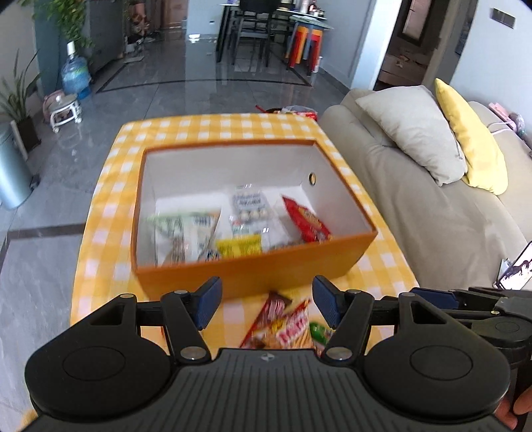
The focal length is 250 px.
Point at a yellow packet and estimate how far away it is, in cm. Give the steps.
Pixel: (239, 246)
Edges: (217, 250), (261, 243)
Apparent size = √((261 − 217)² + (250 − 243)²) = 45 px
Physical size ≈ 6.7 cm
Distance = focal length × physical size ÷ apparent size = 250 × 6.7 ÷ 45 = 37.2 cm
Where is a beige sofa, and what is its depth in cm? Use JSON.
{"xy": [432, 226], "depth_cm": 53.3}
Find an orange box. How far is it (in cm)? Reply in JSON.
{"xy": [252, 269], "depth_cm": 27.0}
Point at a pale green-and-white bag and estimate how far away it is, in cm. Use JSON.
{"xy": [183, 233], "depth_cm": 30.5}
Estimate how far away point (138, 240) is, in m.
0.257
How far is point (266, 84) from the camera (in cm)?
204.4
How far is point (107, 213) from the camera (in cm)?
38.6
